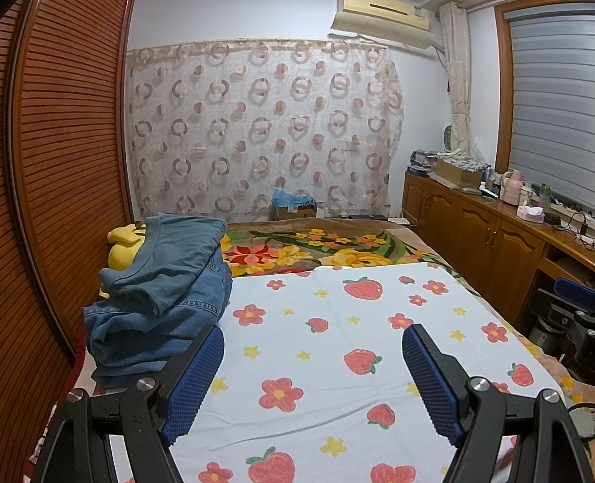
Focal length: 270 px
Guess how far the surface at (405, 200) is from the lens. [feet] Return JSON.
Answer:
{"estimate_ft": 7.7}
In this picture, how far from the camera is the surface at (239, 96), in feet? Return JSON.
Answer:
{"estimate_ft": 6.3}
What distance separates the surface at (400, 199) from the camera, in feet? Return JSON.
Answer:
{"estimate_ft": 7.8}
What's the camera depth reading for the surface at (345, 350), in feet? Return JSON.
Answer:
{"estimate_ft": 1.3}
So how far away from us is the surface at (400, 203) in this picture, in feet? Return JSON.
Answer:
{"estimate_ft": 7.9}
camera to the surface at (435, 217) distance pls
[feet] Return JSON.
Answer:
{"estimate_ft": 6.3}
